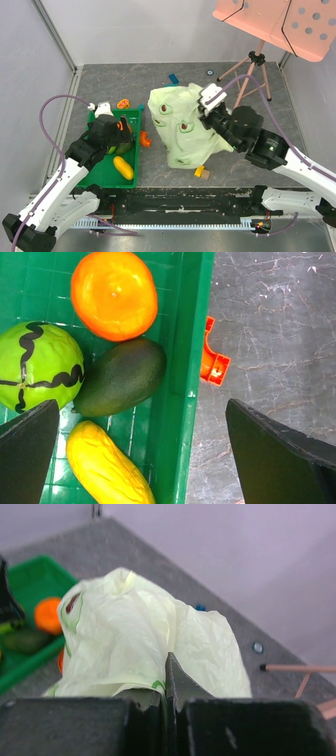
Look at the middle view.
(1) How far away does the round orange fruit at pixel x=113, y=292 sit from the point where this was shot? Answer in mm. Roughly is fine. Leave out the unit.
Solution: 246
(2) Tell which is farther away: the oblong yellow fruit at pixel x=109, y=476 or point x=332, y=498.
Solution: oblong yellow fruit at pixel x=109, y=476
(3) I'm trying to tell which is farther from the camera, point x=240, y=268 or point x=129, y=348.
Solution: point x=240, y=268
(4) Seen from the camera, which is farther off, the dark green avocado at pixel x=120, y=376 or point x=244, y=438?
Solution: dark green avocado at pixel x=120, y=376
